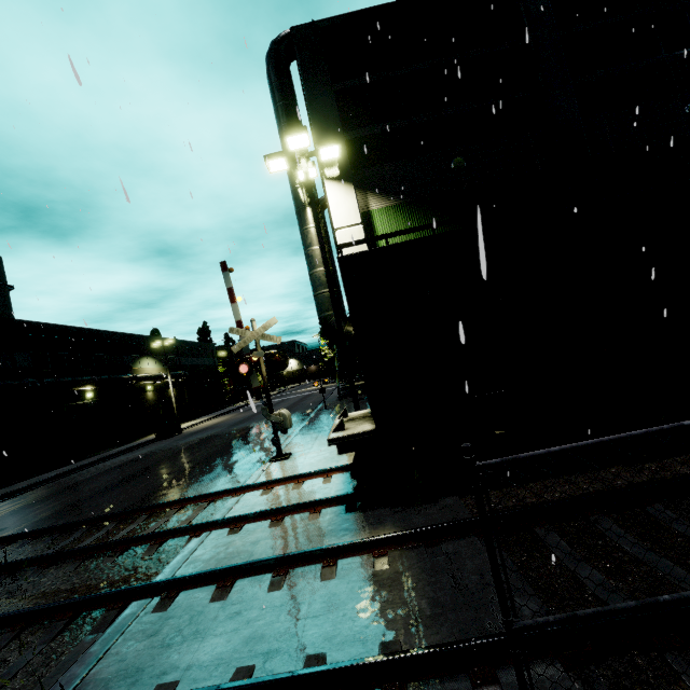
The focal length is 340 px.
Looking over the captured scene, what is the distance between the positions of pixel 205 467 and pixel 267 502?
326 inches

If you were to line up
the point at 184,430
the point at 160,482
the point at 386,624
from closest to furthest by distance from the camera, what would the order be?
the point at 386,624 < the point at 160,482 < the point at 184,430

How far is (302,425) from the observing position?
19.3m

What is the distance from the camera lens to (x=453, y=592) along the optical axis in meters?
3.96

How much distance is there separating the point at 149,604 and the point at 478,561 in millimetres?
4723

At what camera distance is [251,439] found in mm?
20125

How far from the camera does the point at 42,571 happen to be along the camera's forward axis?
7.25m

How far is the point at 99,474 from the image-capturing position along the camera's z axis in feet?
63.0

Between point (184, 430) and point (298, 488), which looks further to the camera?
point (184, 430)

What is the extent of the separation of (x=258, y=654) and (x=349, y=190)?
39.5 feet

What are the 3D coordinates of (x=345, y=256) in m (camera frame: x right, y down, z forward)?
(0.01, -1.75, 6.79)

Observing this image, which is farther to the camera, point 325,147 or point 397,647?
point 325,147

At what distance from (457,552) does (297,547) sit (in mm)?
2643

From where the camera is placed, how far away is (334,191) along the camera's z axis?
12.0m

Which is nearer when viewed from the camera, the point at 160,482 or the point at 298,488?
the point at 298,488

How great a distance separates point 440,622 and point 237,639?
230cm

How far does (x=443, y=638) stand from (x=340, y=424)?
4.14 metres

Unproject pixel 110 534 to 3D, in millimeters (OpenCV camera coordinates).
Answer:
(-5926, 4782, 8719)

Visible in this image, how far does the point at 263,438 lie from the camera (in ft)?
64.2

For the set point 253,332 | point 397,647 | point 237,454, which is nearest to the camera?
point 397,647

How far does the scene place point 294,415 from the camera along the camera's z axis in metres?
27.4

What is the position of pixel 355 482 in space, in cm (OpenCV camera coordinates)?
(25, 331, 830)

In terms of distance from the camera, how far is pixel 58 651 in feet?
14.8
